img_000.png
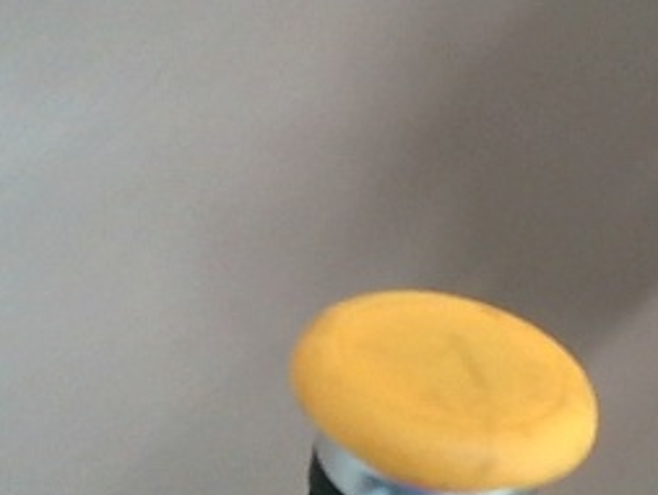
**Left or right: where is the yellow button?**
right

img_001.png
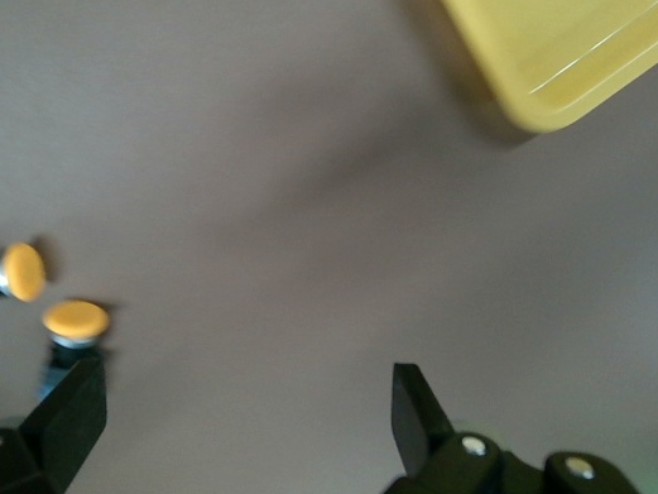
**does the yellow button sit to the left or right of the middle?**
left

